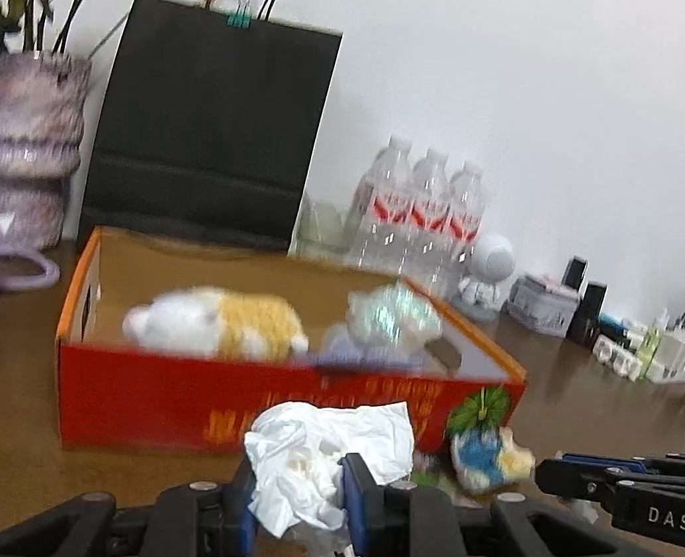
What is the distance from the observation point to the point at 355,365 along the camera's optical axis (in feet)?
0.95

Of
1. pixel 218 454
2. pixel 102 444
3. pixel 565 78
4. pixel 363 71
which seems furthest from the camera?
pixel 565 78

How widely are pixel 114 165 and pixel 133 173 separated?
0.98 inches

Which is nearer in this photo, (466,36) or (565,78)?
(466,36)

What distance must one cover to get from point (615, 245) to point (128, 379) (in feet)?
3.15

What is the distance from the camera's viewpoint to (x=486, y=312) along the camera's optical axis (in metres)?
0.79

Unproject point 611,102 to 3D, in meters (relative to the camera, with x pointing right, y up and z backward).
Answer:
(0.509, 0.346, -0.797)

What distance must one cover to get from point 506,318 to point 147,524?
2.652 feet

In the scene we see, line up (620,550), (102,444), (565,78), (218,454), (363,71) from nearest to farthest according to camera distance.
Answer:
(620,550)
(102,444)
(218,454)
(363,71)
(565,78)

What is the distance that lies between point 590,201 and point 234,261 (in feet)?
2.30

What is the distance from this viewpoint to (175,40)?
501 millimetres

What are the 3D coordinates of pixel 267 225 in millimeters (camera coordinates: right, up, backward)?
(-89, 64, -587)

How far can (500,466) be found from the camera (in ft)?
1.08

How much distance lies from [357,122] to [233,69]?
0.22m

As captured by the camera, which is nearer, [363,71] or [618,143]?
[363,71]

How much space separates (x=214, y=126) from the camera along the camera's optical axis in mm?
541

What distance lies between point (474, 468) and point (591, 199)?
2.344 feet

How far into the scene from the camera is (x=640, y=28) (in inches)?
29.95

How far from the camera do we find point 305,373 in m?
0.28

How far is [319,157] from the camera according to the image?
0.70 meters

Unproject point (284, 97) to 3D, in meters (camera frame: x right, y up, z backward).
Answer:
(-0.064, 0.212, -0.549)

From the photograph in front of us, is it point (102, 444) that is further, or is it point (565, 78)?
point (565, 78)

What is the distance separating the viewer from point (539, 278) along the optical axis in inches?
32.45
